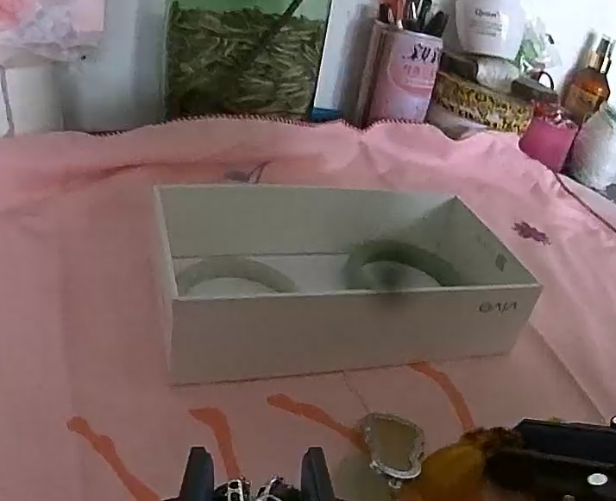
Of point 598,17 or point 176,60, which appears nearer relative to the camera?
point 176,60

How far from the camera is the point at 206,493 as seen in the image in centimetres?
9.8

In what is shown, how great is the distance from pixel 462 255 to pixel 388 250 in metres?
0.045

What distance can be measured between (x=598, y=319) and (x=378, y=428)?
0.210 meters

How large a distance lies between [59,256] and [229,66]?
0.179 meters

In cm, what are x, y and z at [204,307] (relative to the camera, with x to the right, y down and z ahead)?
(-3.9, 2.1, 19.5)

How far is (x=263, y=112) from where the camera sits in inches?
15.10

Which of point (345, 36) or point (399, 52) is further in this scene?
point (345, 36)

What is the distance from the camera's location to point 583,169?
559 mm

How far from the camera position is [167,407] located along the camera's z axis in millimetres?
203

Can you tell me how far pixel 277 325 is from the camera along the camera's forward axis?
0.693ft

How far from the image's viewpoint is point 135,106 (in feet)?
1.416

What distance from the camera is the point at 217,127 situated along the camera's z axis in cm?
33.9

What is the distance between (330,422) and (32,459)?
122 millimetres

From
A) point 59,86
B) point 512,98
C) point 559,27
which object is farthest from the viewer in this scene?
point 559,27

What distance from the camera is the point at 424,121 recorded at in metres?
0.484

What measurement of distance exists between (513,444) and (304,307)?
104mm

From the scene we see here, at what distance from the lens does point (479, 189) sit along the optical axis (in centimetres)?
45.4

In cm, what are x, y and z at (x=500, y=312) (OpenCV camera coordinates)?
(9.7, 2.8, 25.3)

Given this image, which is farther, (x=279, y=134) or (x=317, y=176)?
(x=317, y=176)

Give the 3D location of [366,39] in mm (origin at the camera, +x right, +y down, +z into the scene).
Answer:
(58, -202, 477)

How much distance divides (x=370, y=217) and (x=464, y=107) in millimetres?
213

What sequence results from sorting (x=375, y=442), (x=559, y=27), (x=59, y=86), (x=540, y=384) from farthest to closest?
1. (x=559, y=27)
2. (x=59, y=86)
3. (x=540, y=384)
4. (x=375, y=442)
